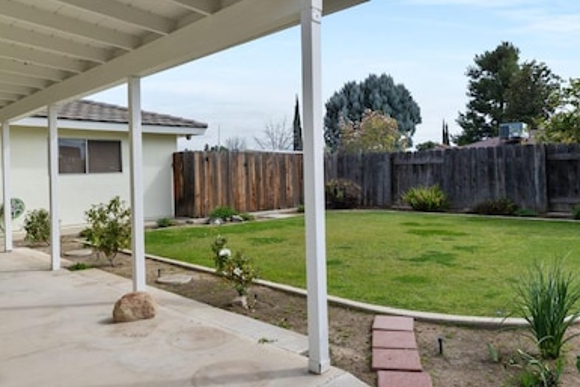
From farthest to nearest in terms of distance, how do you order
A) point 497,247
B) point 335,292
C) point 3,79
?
1. point 497,247
2. point 3,79
3. point 335,292

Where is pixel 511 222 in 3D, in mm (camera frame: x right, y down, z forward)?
(4850, 612, 10367)

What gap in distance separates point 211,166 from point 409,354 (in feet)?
34.6

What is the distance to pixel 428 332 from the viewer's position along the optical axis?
3.90 metres

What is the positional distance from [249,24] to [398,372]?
2678 mm

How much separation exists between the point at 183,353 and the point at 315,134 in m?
1.89

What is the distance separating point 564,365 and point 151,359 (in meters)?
2.84

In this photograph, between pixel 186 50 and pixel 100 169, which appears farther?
pixel 100 169

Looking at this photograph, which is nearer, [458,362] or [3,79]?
[458,362]

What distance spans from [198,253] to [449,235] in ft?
14.8

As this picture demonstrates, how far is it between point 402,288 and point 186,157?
9.12m

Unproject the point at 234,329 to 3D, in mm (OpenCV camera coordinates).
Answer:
(-473, 1143, 4064)

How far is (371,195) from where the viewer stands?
1478 cm

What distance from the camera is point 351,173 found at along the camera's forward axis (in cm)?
1513

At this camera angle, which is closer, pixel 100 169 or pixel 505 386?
pixel 505 386

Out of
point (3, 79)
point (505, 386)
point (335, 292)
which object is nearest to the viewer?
point (505, 386)

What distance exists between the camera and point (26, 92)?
22.7 feet

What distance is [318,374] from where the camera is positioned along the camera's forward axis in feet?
10.2

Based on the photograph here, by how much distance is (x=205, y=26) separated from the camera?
12.9 ft

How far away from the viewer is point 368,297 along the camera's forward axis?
485 cm

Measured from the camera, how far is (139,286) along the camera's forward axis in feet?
17.0

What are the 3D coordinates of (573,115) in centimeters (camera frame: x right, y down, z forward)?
(913, -254, 1508)

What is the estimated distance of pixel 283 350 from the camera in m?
3.56
